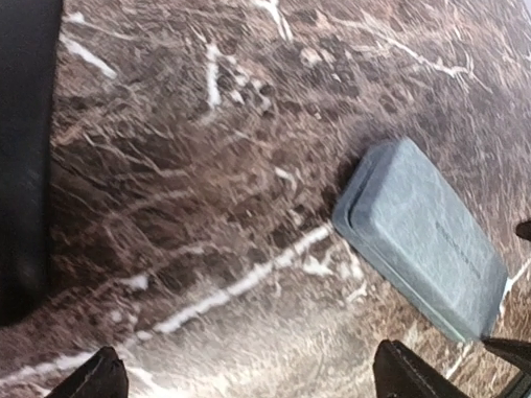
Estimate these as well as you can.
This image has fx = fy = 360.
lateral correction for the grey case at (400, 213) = Right
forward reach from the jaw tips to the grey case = 3.7 in
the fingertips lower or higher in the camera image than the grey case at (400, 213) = Lower
